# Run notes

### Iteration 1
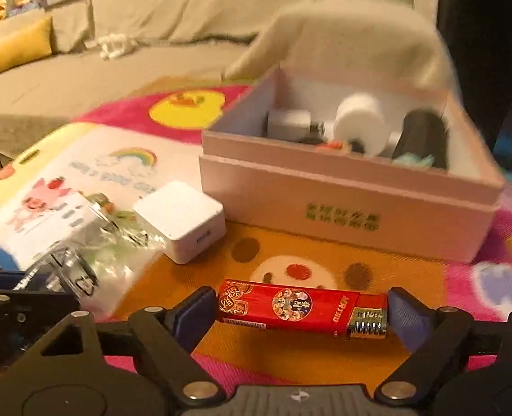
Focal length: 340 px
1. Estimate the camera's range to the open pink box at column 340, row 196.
20.3cm.
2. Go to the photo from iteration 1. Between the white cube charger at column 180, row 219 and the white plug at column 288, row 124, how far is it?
16.8cm.
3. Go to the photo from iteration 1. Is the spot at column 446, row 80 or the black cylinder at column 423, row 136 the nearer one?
The black cylinder at column 423, row 136.

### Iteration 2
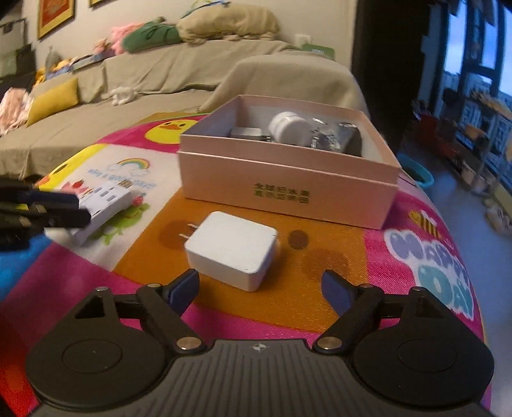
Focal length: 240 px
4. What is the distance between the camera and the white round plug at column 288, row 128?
28.8cm.
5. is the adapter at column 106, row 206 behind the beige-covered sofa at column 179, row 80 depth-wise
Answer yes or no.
No.
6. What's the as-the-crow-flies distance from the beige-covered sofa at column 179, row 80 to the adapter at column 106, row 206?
108.5cm.
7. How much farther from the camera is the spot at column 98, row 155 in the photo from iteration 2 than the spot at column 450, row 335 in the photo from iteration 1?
23.9cm.
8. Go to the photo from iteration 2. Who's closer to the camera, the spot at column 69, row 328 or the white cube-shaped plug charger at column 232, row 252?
The spot at column 69, row 328.

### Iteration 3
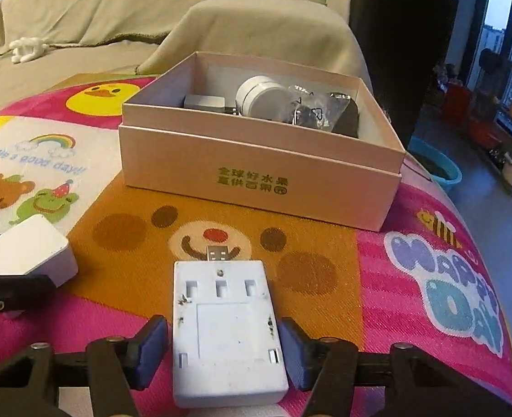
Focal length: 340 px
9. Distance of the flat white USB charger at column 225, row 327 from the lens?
13.2cm.
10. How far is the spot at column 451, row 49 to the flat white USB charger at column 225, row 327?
386.3cm.

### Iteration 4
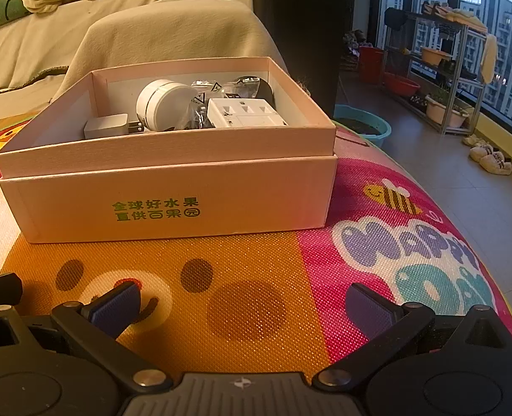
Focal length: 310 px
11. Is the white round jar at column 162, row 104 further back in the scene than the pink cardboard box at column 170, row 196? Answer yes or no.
Yes.
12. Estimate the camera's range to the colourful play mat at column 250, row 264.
16.9cm.
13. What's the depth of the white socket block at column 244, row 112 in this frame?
21.8cm.
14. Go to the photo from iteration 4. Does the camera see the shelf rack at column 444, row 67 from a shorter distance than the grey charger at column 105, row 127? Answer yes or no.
No.
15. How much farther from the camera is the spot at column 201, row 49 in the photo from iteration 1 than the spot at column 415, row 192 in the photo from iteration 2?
69.2cm.
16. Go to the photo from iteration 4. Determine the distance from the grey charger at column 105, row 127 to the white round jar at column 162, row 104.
6.3cm.
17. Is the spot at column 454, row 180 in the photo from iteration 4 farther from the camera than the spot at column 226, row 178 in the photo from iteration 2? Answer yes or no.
Yes.
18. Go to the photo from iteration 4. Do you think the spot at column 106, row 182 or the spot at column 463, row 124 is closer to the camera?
The spot at column 106, row 182.
